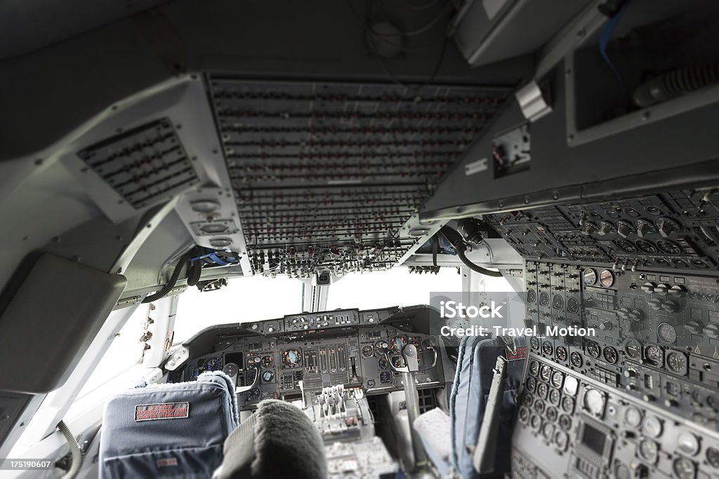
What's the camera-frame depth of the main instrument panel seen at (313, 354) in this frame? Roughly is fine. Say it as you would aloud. ten feet
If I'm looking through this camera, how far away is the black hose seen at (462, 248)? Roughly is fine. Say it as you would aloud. seven feet
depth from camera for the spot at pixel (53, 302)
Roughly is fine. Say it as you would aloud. four feet
